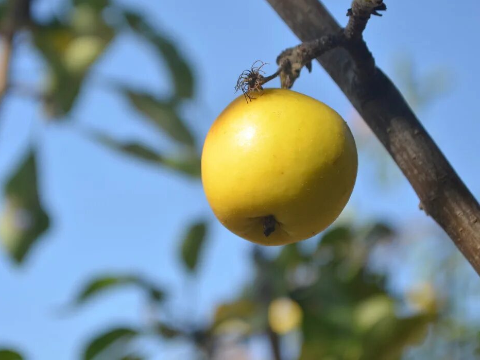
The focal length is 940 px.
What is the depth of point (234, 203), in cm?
38.0
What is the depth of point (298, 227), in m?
0.383
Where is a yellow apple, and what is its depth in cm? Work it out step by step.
Pixel: (278, 166)
Endpoints: (213, 212), (344, 122)
Size in the image = sqrt((344 - 213)**2 + (212 - 122)**2) = 159 px
True size ~ 6.4 cm
Depth = focal length * true size / size in the image = 940 * 6.4 / 159 = 37.8 cm
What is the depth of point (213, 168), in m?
0.385
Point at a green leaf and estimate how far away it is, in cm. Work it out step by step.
Pixel: (21, 211)
Endpoints: (16, 262), (30, 152)
Size in the image = sqrt((30 - 16)**2 + (262 - 152)**2) = 111 px
True size ~ 7.7 cm
Depth = focal length * true size / size in the image = 940 * 7.7 / 111 = 65.2 cm
